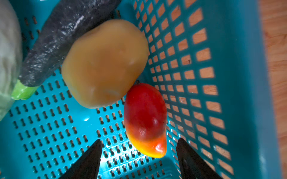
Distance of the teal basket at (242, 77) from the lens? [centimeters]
4.8 centimeters.

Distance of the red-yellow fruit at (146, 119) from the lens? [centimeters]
10.0 centimeters.

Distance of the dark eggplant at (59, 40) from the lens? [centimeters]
10.2 centimeters.

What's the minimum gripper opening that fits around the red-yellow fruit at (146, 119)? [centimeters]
4.7 centimeters.

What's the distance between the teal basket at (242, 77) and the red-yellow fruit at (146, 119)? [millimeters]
76 millimeters.

